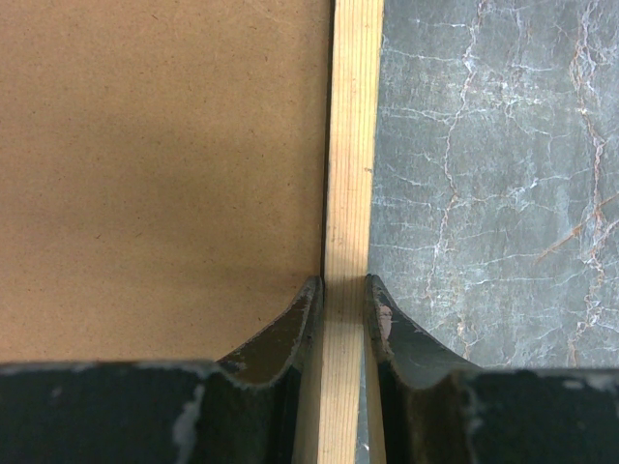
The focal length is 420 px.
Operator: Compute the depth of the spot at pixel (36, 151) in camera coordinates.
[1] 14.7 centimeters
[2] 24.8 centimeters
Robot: 1
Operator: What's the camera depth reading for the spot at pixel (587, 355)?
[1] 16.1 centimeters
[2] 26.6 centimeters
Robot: 1
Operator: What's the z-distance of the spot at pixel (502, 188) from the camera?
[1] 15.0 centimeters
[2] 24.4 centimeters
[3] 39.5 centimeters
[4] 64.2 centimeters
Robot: 1
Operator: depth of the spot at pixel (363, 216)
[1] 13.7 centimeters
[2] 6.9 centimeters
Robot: 1
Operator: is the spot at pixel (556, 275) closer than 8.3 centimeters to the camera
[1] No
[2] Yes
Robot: 1
